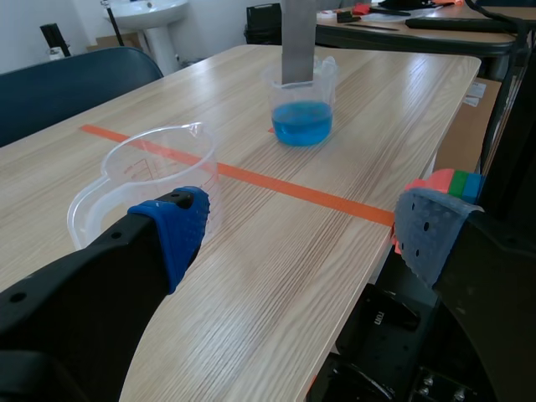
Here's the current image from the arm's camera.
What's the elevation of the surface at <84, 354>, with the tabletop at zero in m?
0.141m
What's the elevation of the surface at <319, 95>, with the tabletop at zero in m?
0.067m
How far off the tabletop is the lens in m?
0.207m
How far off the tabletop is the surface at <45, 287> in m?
0.159m
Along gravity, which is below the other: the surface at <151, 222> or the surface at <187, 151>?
the surface at <187, 151>
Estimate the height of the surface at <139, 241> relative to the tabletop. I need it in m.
0.148m
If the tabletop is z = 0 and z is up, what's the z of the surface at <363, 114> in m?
0.000m
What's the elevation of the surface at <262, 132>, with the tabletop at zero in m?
0.000m
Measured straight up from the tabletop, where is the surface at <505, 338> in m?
0.127m
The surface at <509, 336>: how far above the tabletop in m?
0.129m
